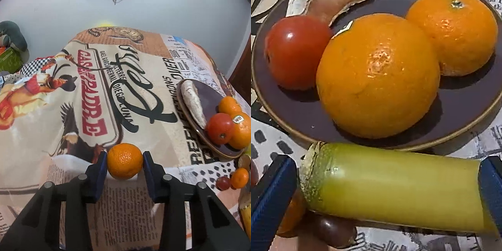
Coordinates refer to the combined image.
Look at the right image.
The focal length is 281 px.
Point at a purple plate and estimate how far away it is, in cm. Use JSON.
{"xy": [490, 98], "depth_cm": 16.3}
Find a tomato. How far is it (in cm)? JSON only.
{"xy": [297, 53], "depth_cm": 15.6}
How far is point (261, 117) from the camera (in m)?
0.182
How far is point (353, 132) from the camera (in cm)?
14.3
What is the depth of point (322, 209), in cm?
11.9
